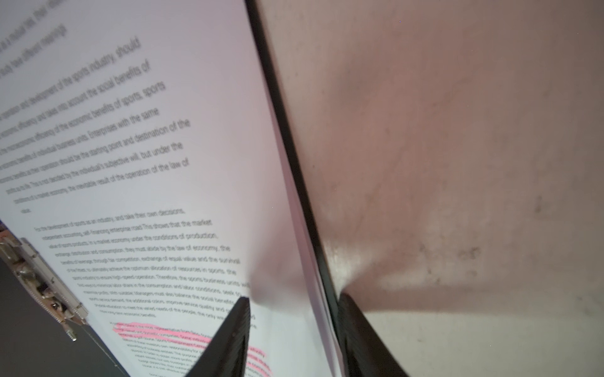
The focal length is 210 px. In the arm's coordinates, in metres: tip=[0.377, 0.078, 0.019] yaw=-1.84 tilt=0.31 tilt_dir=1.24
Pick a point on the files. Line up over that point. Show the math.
Files: pixel (147, 163)
Spot straight below the gripper: (293, 297)
Gap right in the image: about -0.062 m
Gap up in the image: about 0.056 m
Image right, in the arm's axes = (cos(yaw), sin(yaw)) = (cos(-1.84), sin(-1.84)) = (-0.266, -0.964)
Image up, in the arm's axes = (-sin(yaw), cos(yaw)) = (0.964, -0.266)
Move = gap right * image right + gap up * image up = -0.062 * (-0.266, -0.964) + 0.056 * (0.964, -0.266) = (0.070, 0.045) m
New position = tip + move = (0.377, 0.078) + (0.070, 0.045) = (0.447, 0.123) m
Length of the move = sqrt(0.070^2 + 0.045^2) = 0.083 m
Lined up to begin with (within 0.02 m)? 0.083 >= 0.02, so no
